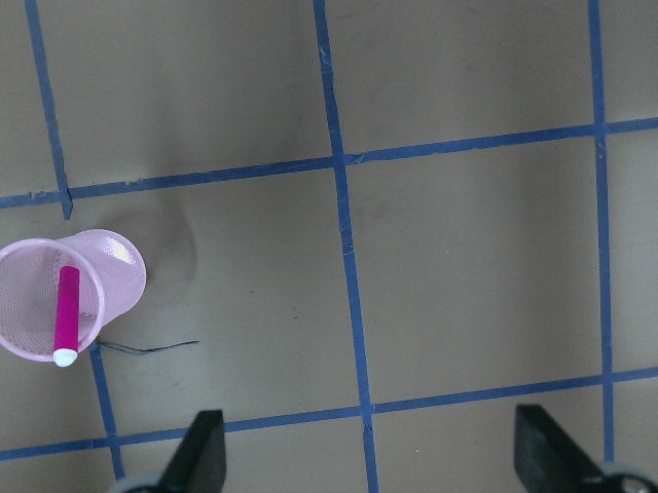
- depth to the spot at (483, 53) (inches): 16.6
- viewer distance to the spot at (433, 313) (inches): 17.9
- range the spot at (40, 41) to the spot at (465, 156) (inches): 15.1
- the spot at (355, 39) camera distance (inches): 16.4
